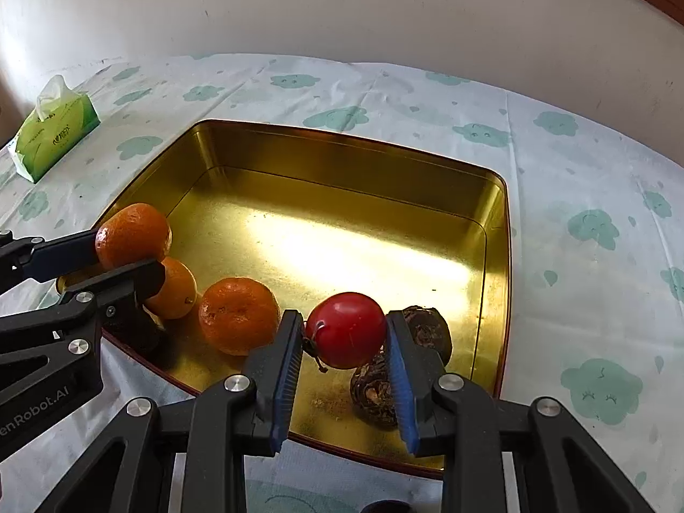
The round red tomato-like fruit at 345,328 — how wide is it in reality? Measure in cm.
3
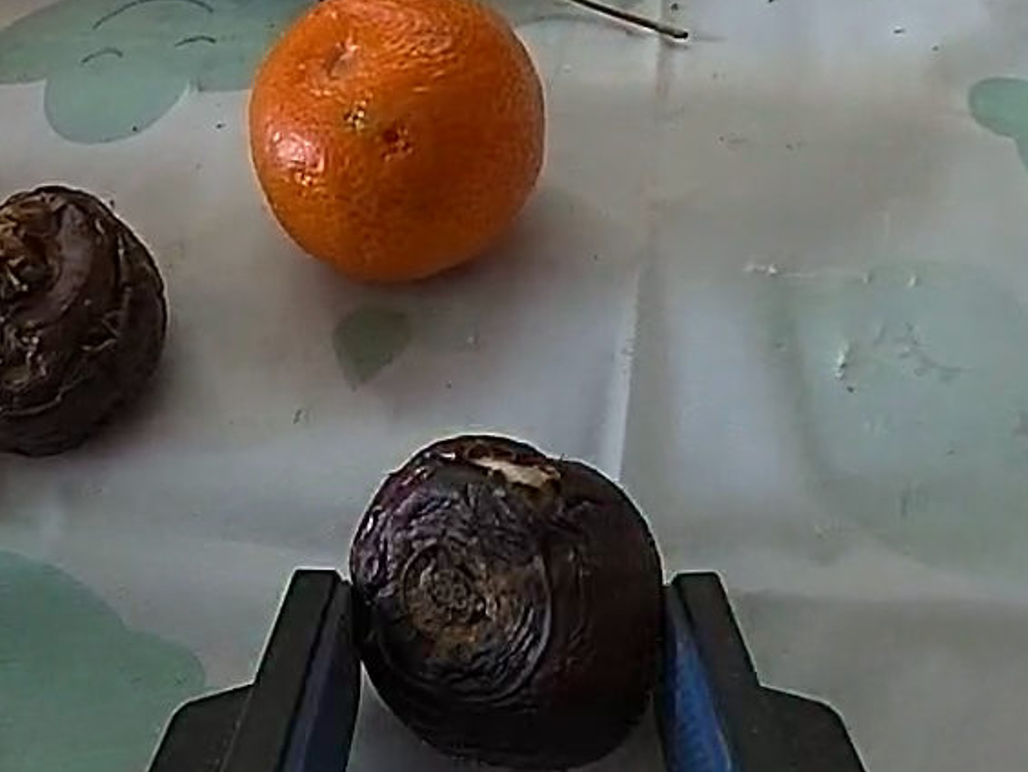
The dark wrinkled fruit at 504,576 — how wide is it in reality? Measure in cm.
3
